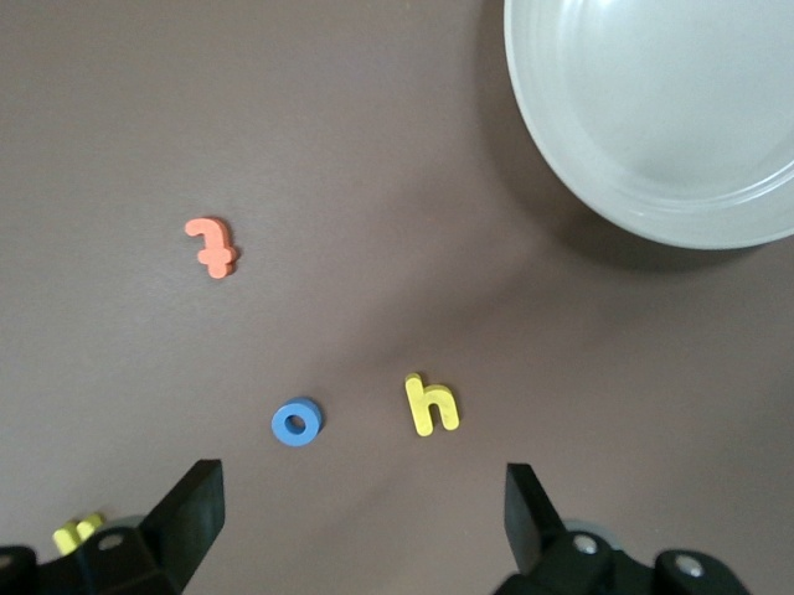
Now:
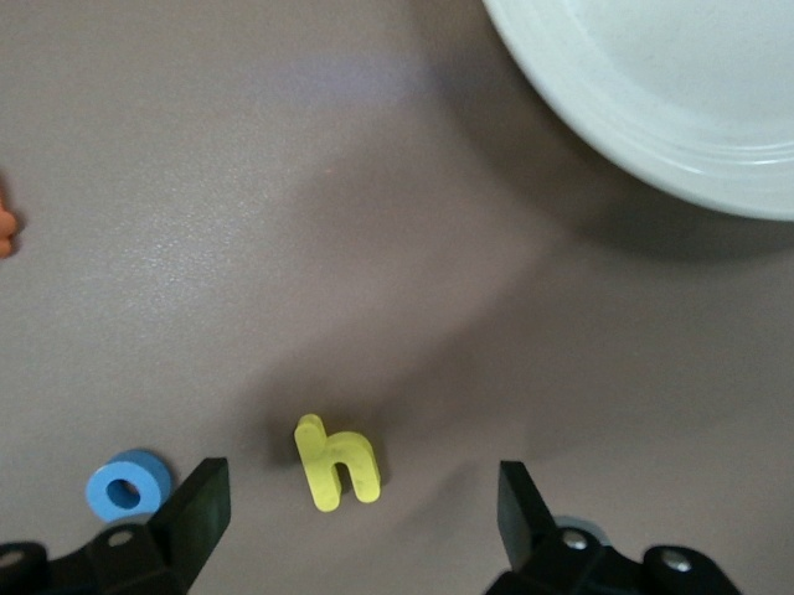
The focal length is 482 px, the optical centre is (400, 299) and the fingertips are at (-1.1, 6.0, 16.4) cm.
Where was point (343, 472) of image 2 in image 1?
[435, 410]
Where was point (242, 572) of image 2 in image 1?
[366, 478]
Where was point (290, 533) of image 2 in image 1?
[399, 451]
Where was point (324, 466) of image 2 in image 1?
[423, 405]
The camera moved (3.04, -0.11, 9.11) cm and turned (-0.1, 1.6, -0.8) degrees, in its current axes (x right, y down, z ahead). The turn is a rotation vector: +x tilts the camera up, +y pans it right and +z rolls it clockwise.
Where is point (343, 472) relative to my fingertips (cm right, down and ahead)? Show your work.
Match in image 1: (435, 410)
Lens distortion: small
Corrected for the turn = (435, 410) rotated by (0.1, -1.6, 0.8) degrees = (420, 409)
Shift in x = 420 − 343 = 77 px
Pixels from centre = 420 − 400 = 20 px
Depth = (focal length × move right − pixels from centre × move ahead) ÷ shift = (482 × 3.04 − 20 × 9.11) ÷ 77 = (1465.28 − 182.2) ÷ 77 = 1283.08 ÷ 77 = 16.7 cm
Right of the camera = (x − centre x) × depth ÷ focal length = (343 − 400) × 16.7 ÷ 482 = -2.0 cm
Down from the camera = (y − centre y) × depth ÷ focal length = (472 − 299) × 16.7 ÷ 482 = 6.0 cm
Offset = (right, down, depth) − fingertips = (-2.0, 6.0, 16.7) − (-1.1, 6.0, 16.4) = (-0.9, 0.0, 0.3) cm
Between the fingers? yes
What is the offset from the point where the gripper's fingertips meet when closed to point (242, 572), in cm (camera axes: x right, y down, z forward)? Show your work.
Match in image 1: (366, 478)
Lens distortion: small
Corrected for the turn = (366, 478) rotated by (0.1, -1.6, 0.8) degrees = (350, 477)
Shift in x = 350 − 242 = 108 px
Pixels from centre = 350 − 400 = -50 px
Depth = (focal length × move right − pixels from centre × move ahead) ÷ shift = (482 × 3.04 − (-50) × 9.11) ÷ 108 = (1465.28 − (-455.5)) ÷ 108 = 1920.78 ÷ 108 = 17.8 cm
Right of the camera ≈ -5.9 cm
Down from the camera ≈ 10.2 cm
Offset = (right, down, depth) − fingertips = (-5.9, 10.2, 17.8) − (-1.1, 6.0, 16.4) = (-4.8, 4.2, 1.4) cm
Between the fingers? no
